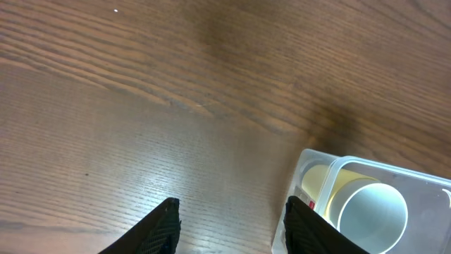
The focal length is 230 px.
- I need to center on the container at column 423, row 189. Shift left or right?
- My answer: right.
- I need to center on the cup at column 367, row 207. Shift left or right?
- My answer: right.
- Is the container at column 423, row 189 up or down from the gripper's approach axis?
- It's down in the gripper's frame.
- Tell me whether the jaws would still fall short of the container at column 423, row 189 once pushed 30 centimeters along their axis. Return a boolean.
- false
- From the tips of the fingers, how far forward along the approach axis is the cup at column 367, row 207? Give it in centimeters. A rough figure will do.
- It's 12 centimeters.
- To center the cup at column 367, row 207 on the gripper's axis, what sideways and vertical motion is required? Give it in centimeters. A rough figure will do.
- Go 16 centimeters to the right and 12 centimeters down.
